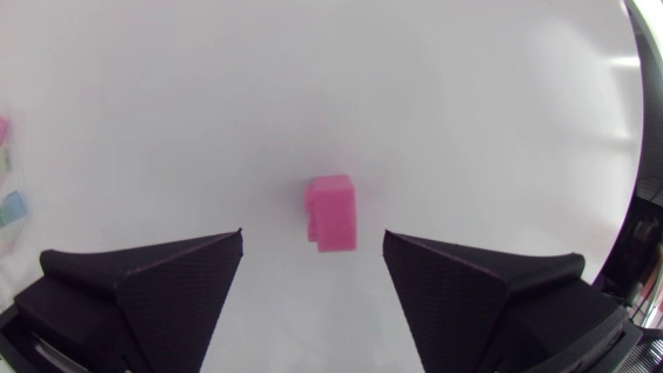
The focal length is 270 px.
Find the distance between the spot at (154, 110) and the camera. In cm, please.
Looks like 13.6 centimeters.
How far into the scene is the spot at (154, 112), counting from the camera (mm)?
It's roughly 136 millimeters from the lens.
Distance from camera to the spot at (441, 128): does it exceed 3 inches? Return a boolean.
true
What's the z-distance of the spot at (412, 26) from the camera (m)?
Maybe 0.130 meters.
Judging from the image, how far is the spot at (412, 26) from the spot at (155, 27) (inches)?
Straight line: 6.4 inches.
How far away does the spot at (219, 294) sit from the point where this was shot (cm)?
8.7 centimeters.
